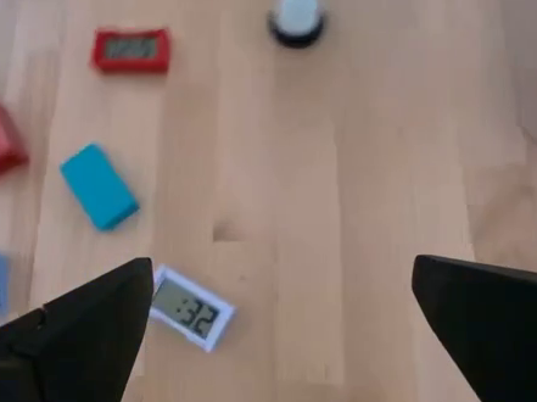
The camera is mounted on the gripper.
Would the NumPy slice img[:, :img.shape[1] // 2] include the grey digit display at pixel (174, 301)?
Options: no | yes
yes
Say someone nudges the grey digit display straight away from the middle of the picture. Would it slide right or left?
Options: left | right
left
